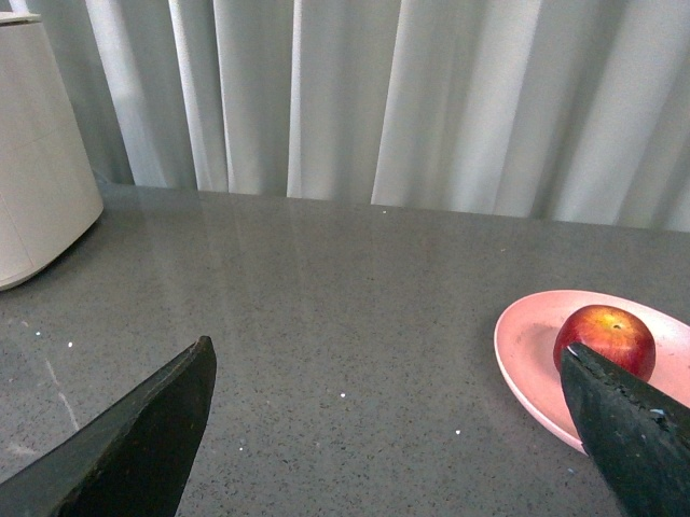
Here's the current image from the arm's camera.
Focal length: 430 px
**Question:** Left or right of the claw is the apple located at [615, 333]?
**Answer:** right

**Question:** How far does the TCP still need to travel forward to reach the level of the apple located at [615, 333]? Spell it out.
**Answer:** twenty-one centimetres

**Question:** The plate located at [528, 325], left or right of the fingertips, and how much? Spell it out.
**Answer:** right: nineteen centimetres

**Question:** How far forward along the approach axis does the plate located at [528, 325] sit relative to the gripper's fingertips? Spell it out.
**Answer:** thirty centimetres

